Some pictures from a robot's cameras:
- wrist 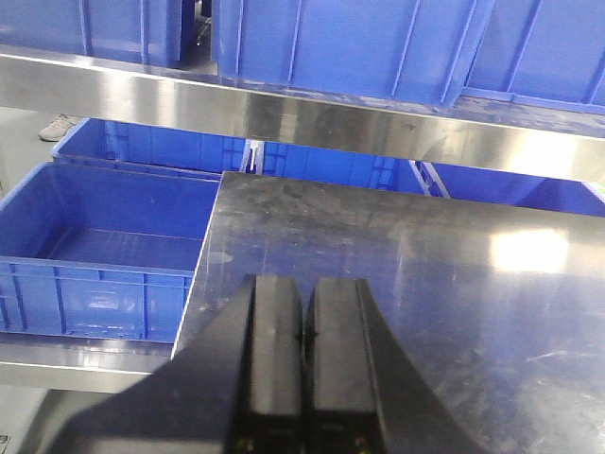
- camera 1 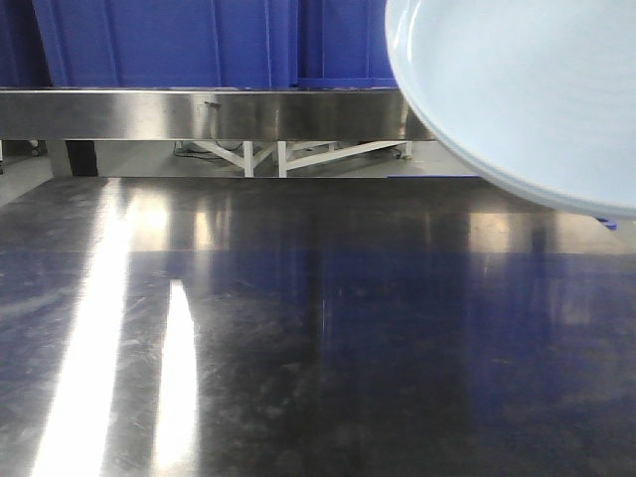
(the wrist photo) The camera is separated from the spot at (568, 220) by 0.588 metres.
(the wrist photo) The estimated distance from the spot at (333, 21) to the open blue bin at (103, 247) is 0.742 metres.
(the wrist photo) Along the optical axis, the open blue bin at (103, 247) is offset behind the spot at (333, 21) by 0.489 metres.
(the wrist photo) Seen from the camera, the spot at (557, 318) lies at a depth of 0.428 metres.
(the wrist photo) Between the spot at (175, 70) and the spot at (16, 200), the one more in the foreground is the spot at (175, 70).
